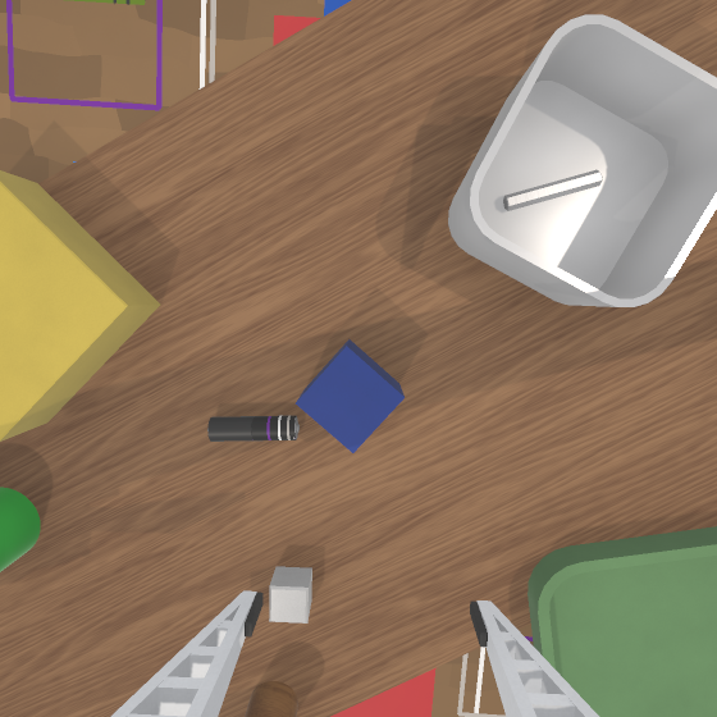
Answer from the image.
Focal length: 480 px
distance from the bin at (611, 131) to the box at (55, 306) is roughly 12.0 inches
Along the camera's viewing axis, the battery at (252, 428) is 10.7 inches out.
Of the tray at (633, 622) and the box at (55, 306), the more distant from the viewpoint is the tray.
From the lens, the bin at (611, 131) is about 10.2 inches away.
